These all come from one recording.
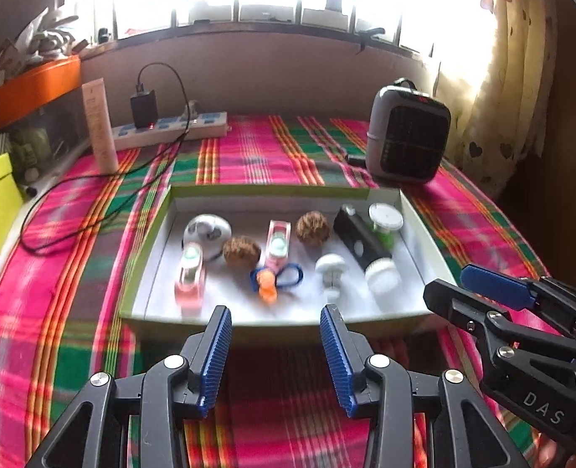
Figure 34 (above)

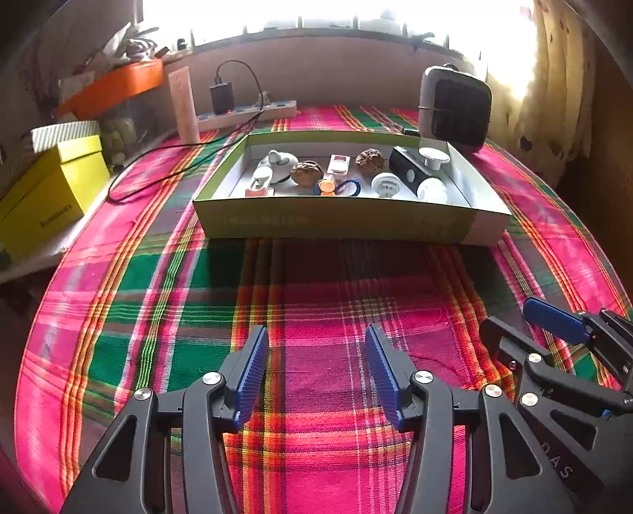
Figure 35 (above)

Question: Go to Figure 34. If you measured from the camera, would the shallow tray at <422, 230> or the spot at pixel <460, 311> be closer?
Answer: the spot at pixel <460, 311>

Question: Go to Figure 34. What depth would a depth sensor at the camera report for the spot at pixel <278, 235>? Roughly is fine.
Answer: 8 inches

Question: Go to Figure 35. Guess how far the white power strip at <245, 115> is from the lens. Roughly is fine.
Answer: 16 inches

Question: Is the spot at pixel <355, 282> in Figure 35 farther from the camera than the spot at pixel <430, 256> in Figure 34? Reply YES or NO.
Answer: NO

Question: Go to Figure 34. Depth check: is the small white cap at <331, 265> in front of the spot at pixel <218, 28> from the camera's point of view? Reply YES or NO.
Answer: YES

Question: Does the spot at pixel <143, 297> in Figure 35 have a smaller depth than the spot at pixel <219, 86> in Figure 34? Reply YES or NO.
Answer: YES

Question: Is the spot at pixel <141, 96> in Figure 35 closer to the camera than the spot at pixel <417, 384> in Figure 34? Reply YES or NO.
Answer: NO

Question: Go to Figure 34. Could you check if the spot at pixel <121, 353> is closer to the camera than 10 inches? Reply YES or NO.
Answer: YES

